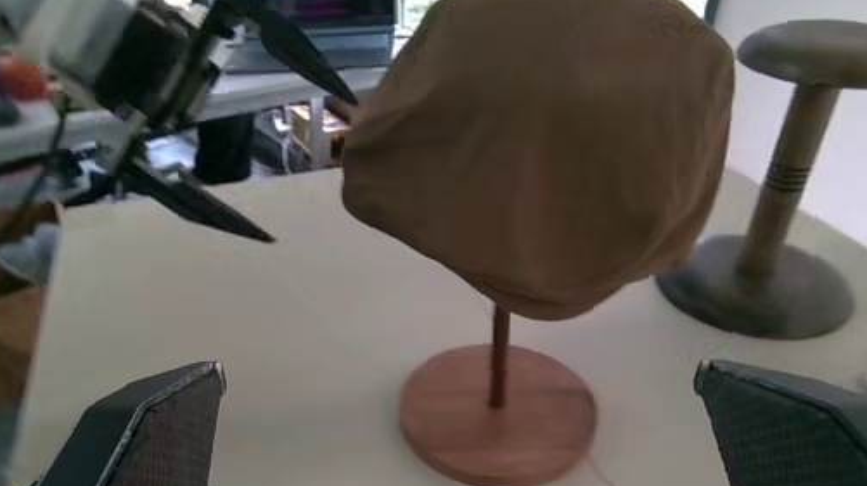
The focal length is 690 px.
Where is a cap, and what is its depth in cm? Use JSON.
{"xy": [545, 134], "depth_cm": 33.1}
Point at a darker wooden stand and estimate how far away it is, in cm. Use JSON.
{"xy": [789, 170], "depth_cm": 55.1}
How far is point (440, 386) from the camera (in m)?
0.504
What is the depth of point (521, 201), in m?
0.330
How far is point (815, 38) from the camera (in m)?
0.501
